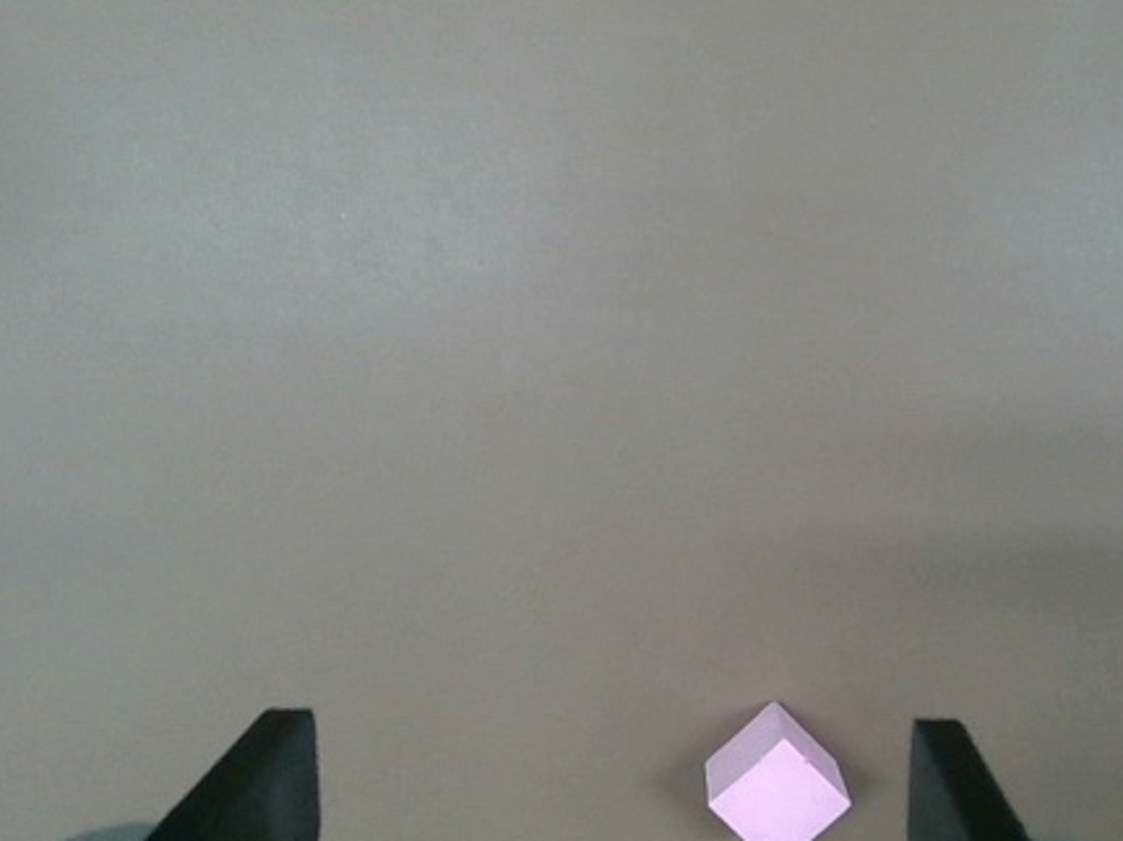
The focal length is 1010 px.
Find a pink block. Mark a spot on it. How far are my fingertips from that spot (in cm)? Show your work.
Where the fingertips would meet: pixel (614, 772), depth ≈ 16.4 cm
Pink block: pixel (777, 790), depth ≈ 60.6 cm
Forward = object depth - fingertip depth = 60.6 - 16.4 = 44.2 cm
Right of the fingertips ≈ 7.0 cm
Down from the fingertips ≈ 17.8 cm
Distance = √(forward² + right² + down²) = √(44.2² + 7.0² + 17.8²) = 48.2 cm
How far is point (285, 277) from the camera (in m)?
0.639
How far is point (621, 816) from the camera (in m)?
0.669
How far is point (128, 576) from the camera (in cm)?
65.6
